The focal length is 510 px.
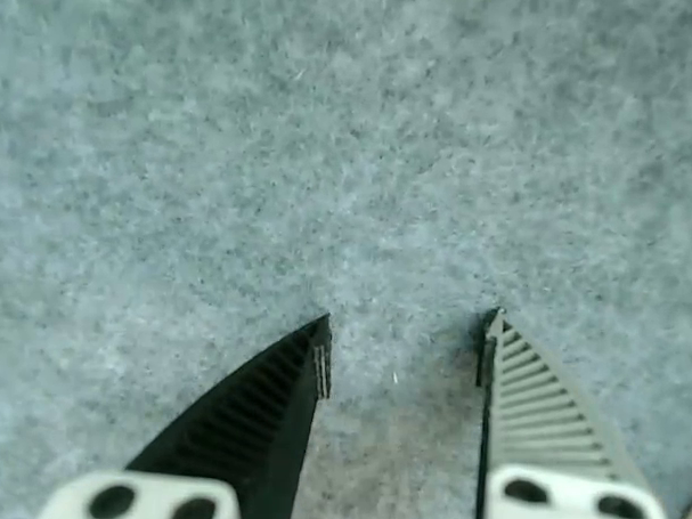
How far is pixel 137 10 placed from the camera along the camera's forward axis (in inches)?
3.97

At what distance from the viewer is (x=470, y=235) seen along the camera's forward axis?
0.114 metres

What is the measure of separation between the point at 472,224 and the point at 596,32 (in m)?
0.044

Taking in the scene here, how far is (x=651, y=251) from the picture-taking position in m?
0.115

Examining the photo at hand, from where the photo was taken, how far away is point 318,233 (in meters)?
0.114

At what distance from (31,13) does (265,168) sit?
0.054m

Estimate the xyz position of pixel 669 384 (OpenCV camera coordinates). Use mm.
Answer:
(78, 30, 125)

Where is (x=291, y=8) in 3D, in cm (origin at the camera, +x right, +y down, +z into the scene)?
(-1.1, -4.9, 10.1)

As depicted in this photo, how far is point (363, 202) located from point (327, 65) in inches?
1.14

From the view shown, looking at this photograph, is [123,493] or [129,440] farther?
[129,440]

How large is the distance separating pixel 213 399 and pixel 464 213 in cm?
6.4

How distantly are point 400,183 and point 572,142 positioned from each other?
0.037m

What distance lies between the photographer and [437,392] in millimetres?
126

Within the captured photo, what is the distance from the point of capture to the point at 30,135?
0.107m

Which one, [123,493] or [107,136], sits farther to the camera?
[107,136]

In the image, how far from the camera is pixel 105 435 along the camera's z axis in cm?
12.9

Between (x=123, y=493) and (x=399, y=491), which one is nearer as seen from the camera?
(x=123, y=493)

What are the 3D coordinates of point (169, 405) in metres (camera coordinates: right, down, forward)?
(-0.043, 0.036, 0.127)

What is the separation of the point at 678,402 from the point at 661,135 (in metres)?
0.065

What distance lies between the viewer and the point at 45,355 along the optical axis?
122mm

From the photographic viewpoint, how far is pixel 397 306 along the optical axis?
119mm
